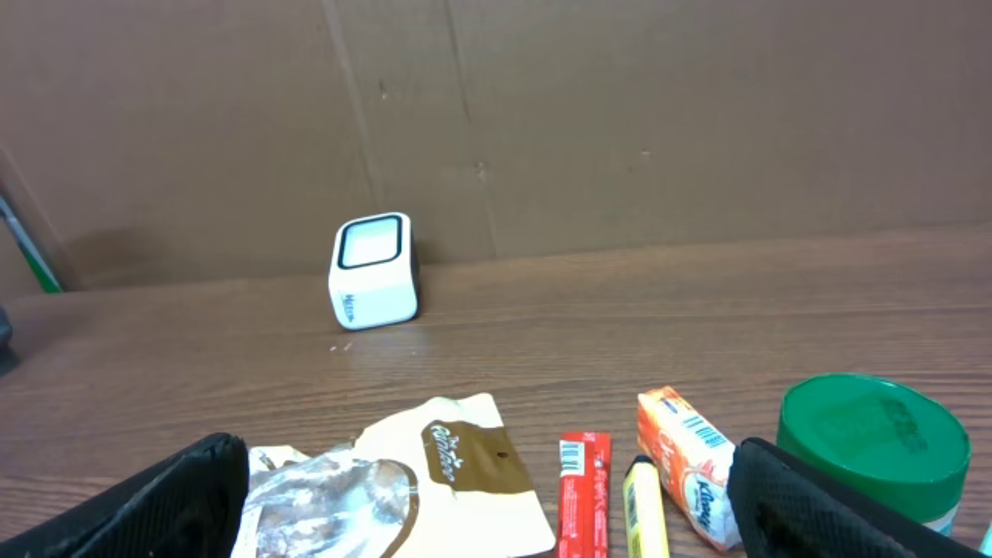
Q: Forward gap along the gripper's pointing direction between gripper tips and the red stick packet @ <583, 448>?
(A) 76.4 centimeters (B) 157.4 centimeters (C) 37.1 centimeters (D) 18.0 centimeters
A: D
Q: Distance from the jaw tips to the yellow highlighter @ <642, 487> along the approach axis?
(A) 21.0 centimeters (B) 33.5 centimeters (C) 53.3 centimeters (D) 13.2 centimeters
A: D
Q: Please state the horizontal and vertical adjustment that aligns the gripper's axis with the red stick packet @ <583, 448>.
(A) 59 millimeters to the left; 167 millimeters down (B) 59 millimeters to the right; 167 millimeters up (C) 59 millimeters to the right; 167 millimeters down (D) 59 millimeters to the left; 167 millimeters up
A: C
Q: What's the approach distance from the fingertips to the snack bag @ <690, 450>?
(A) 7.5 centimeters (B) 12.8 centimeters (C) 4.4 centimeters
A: B
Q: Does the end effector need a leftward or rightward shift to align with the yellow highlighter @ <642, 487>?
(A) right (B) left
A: A
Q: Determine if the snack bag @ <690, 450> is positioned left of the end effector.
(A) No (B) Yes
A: A
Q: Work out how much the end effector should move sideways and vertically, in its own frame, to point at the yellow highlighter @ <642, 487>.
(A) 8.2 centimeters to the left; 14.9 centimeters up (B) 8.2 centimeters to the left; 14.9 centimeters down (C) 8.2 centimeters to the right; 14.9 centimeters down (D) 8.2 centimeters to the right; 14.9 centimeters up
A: C
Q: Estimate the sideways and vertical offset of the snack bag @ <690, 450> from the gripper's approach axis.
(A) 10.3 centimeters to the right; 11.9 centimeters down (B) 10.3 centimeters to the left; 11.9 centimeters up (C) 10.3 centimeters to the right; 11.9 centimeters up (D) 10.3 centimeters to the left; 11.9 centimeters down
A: A
